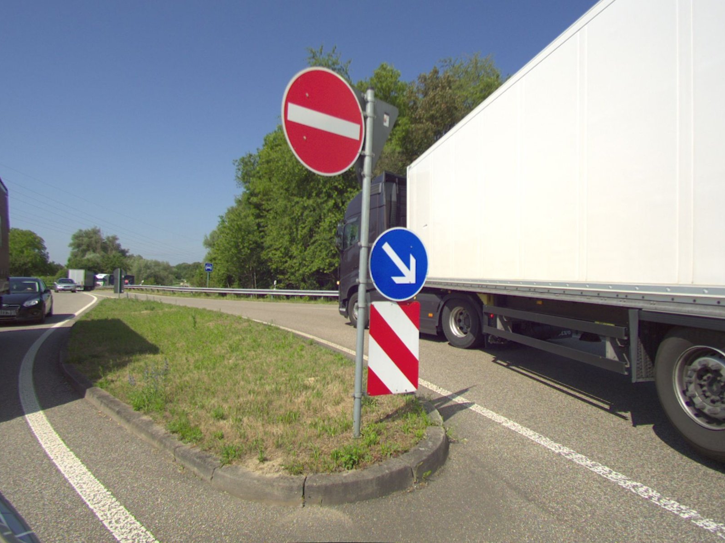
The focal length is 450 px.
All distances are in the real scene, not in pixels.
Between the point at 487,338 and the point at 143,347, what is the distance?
6328 mm

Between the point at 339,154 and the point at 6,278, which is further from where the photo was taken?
the point at 6,278

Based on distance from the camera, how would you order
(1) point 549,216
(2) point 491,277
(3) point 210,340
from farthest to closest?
(3) point 210,340 → (2) point 491,277 → (1) point 549,216

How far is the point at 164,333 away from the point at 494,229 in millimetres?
7679

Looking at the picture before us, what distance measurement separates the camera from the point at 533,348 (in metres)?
6.79

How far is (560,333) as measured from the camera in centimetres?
782

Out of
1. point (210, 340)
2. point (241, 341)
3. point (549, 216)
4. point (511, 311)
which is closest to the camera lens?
point (549, 216)

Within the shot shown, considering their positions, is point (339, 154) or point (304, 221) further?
point (304, 221)

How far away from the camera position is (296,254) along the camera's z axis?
3316 cm

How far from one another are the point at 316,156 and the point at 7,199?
460 inches

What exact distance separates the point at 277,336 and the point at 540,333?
17.2ft

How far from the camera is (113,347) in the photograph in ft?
25.9

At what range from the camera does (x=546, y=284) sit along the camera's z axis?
18.8 feet

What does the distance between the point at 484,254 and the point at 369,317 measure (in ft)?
15.8

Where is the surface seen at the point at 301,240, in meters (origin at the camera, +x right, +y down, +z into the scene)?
(-4.66, -2.29, 34.21)

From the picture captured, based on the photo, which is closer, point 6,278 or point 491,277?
point 491,277

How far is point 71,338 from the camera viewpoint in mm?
9588

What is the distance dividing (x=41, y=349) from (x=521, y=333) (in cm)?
934

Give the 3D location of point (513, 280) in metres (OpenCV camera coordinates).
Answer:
(2.13, 0.12, 6.49)

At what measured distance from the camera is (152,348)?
8.12m

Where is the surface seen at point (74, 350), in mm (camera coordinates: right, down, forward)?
(-5292, 1404, 8134)

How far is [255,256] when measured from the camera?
40.4 m

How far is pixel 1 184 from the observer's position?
32.4ft
